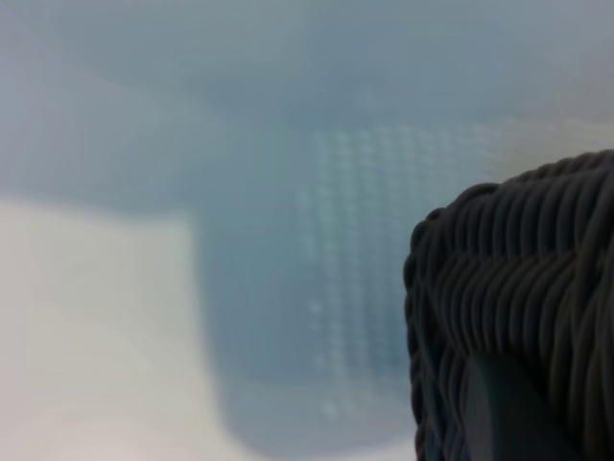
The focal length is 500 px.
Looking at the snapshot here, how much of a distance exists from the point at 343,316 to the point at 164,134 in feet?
0.332

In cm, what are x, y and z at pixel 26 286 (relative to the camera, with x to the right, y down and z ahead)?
(-9.5, 2.3, 16.6)

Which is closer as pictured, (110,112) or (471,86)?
(110,112)

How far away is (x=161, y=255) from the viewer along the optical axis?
0.599ft

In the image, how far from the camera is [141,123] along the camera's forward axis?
17.9 centimetres

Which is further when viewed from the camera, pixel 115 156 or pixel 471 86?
pixel 471 86

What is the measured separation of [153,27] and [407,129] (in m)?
0.113

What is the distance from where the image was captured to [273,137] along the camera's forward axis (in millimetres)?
201

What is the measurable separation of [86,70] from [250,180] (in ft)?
0.225

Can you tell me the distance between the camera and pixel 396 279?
0.217 m

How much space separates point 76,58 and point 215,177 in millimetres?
61

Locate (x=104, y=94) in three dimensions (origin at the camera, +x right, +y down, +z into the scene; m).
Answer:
(-0.072, -0.043, 0.174)

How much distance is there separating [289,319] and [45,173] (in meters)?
0.102

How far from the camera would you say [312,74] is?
0.207 m

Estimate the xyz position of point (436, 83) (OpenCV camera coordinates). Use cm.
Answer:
(5.8, -6.2, 23.3)

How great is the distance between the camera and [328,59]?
210 mm

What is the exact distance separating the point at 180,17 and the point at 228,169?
0.189 feet

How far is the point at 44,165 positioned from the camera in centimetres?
16.7

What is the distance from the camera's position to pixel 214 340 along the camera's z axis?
0.625ft

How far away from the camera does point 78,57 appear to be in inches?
6.68
